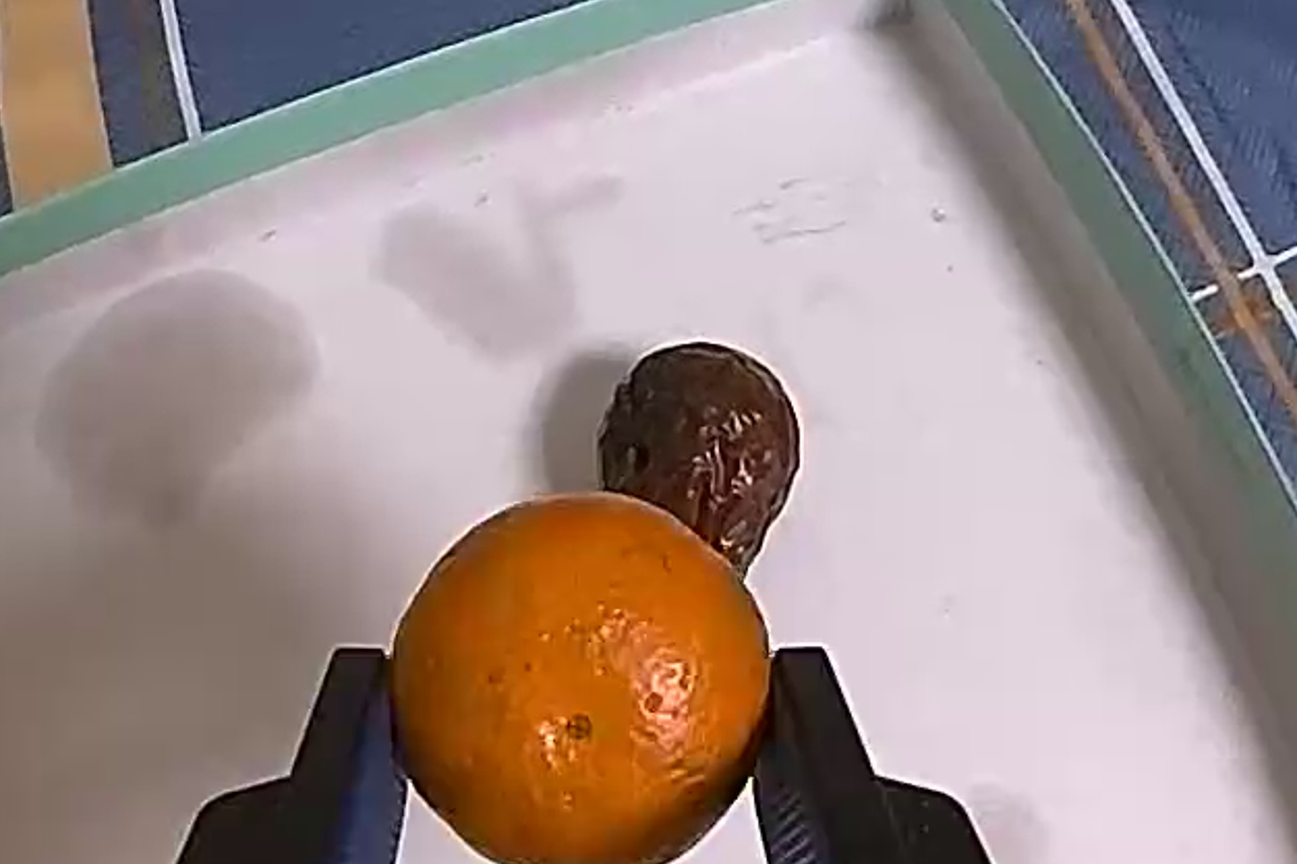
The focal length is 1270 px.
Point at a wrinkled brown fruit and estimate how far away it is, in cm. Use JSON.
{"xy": [703, 436], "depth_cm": 19.6}
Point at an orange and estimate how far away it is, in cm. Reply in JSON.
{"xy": [577, 670], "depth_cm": 10.4}
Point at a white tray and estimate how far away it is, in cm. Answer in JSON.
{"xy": [94, 473], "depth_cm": 23.9}
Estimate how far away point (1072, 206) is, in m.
0.22
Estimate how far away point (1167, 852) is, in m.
0.19
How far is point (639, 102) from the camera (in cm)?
25.9
